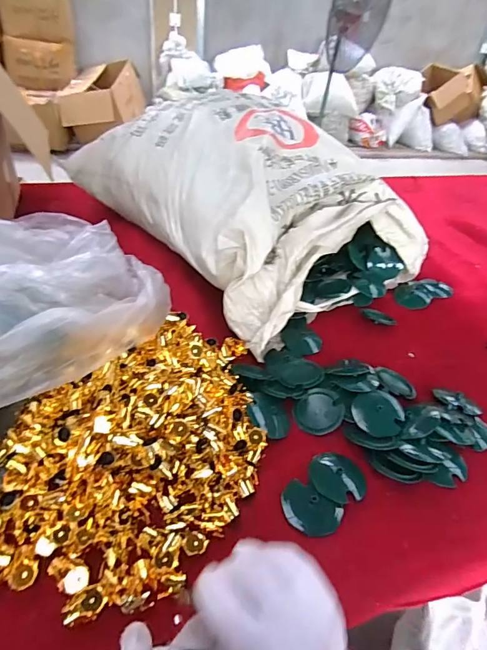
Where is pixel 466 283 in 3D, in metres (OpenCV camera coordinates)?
(0.542, -0.101, 0.978)

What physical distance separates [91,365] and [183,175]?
16.44 inches

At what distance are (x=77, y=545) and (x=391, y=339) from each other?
0.64 meters

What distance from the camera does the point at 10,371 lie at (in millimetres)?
475

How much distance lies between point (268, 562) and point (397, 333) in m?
0.60

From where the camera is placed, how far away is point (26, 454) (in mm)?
501

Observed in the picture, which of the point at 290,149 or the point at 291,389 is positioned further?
the point at 290,149

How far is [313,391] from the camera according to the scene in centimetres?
62.9

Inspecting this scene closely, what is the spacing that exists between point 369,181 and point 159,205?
0.44 m

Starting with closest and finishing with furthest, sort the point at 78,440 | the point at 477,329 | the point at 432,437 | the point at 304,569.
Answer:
the point at 304,569
the point at 78,440
the point at 432,437
the point at 477,329

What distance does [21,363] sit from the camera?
47.8 centimetres

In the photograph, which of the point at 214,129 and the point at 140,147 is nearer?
the point at 214,129

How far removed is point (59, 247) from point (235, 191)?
0.31 m

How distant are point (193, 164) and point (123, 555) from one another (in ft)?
2.12

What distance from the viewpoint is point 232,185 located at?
71.1 centimetres

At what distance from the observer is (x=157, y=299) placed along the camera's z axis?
642 mm

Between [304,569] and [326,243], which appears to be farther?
[326,243]

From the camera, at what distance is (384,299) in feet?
2.94

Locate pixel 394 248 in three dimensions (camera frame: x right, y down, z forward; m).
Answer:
(0.324, -0.164, 0.866)

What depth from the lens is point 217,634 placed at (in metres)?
0.30

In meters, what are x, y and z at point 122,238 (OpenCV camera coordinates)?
(-0.306, -0.218, 1.015)

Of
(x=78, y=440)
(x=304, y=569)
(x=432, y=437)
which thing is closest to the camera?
(x=304, y=569)

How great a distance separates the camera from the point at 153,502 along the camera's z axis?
0.48m
